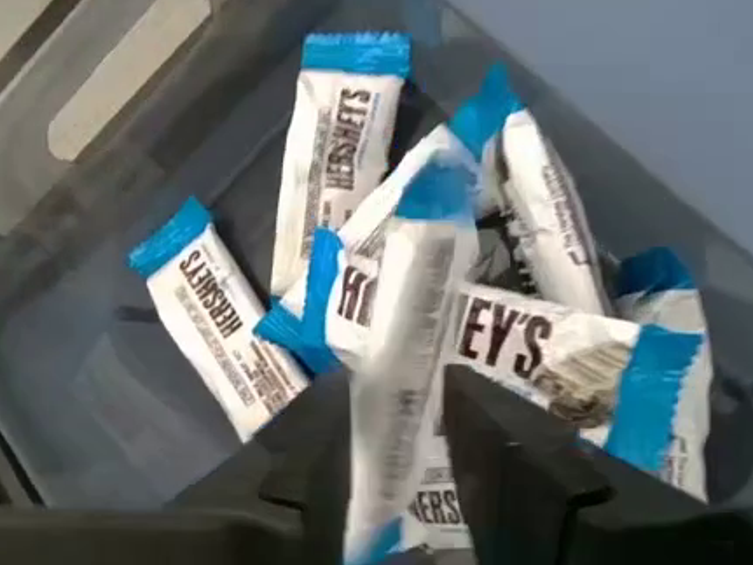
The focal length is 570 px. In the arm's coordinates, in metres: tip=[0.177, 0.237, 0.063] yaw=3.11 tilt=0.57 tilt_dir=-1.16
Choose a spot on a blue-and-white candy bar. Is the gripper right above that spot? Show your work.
Blue-and-white candy bar: pixel (393, 359)
Going straight down, the gripper lands at: (412, 399)
Offset right in the picture ≈ -0.003 m
Offset up in the picture ≈ 0.009 m
Picture right, in the arm's axes = (cos(yaw), sin(yaw)) = (cos(3.11), sin(3.11)) = (-1.000, 0.032)
Picture up, in the arm's axes = (-sin(yaw), cos(yaw)) = (-0.032, -1.000)
Move = offset right × picture right + offset up × picture up = -0.003 × (-1.000, 0.032) + 0.009 × (-0.032, -1.000) = (0.003, -0.009) m
New position = tip + move = (0.177, 0.237) + (0.003, -0.009) = (0.180, 0.228) m
Length of the move = √(0.003² + (-0.009)²) = 0.009 m
Lined up (within 0.02 m)? 0.009 < 0.02, so yes
